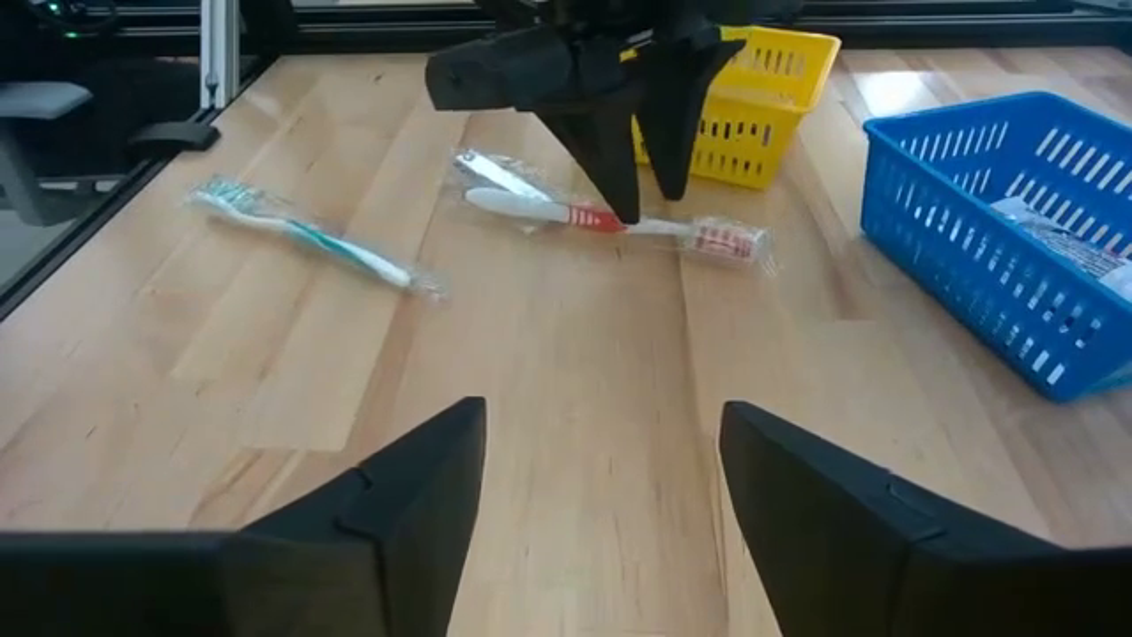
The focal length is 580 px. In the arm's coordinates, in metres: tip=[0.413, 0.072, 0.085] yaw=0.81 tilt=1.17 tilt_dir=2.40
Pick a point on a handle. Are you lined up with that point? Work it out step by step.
Handle: at (593, 218)
Going straight down, the gripper lands at: (607, 614)
Gap right in the image ≈ 0.003 m
Gap up in the image ≈ 0.197 m
Image right, in the arm's axes = (cos(yaw), sin(yaw)) = (cos(0.81), sin(0.81)) = (0.689, 0.724)
Image up, in the arm's axes = (-sin(yaw), cos(yaw)) = (-0.724, 0.689)
Move = gap right × image right + gap up × image up = 0.003 × (0.689, 0.724) + 0.197 × (-0.724, 0.689) = (-0.141, 0.138) m
Goal = tip + move = (0.413, 0.072) + (-0.141, 0.138) = (0.272, 0.210) m
Distance to move = √((-0.141)² + 0.138²) = 0.197 m
Lined up (within 0.02 m)? 0.197 ≥ 0.02, so no
